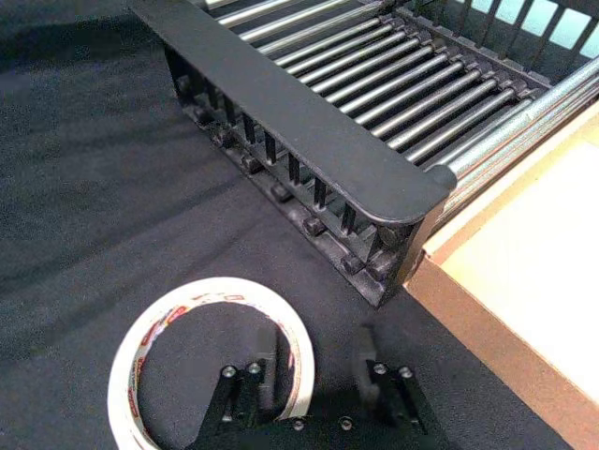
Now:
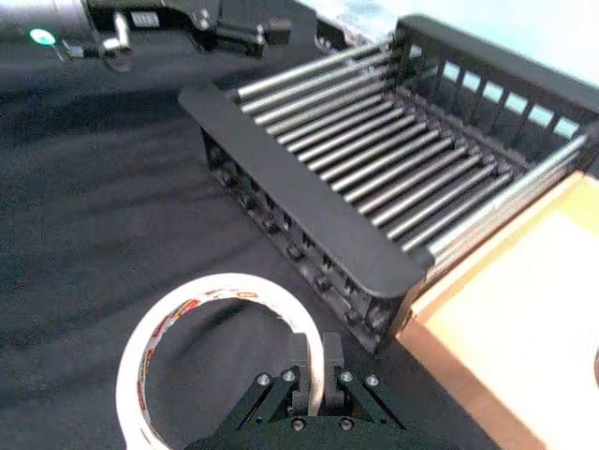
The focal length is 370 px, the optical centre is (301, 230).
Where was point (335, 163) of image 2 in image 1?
[330, 91]
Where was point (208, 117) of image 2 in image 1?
[165, 23]
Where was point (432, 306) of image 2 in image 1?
[449, 245]
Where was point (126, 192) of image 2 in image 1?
[82, 133]
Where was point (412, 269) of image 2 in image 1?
[430, 189]
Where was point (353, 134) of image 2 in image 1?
[347, 60]
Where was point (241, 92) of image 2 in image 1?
[209, 1]
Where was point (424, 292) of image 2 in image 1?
[439, 228]
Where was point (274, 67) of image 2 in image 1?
out of view
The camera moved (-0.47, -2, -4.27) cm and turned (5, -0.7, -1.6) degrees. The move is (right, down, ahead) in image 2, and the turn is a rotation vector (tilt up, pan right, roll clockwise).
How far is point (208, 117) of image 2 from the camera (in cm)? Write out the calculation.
In image 1: (165, 23)
Lens distortion: small
Without the rotation = (165, 23) rotated by (-5, 0.7, 1.6) degrees = (181, 61)
Parallax in y = 61 - 117 = -56 px
Pixels from centre = 61 - 230 = -169 px
Depth = (focal length * move down - pixels from centre * move ahead) / parallax = (370 * (-2) - (-169) * (-4.27)) / (-56) = (-740 - 721.63) / (-56) = -1461.63 / (-56) = 26.1 cm
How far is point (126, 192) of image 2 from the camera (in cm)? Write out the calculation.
In image 1: (82, 133)
Lens distortion: small
Without the rotation = (82, 133) rotated by (-5, 0.7, 1.6) degrees = (94, 162)
Parallax in x = 94 - 126 = -32 px
Pixels from centre = 94 - 301 = -207 px
Depth = (focal length * move right - pixels from centre * move ahead) / parallax = (370 * (-0.47) - (-207) * (-4.27)) / (-32) = (-173.9 - 883.89) / (-32) = -1057.79 / (-32) = 33.1 cm
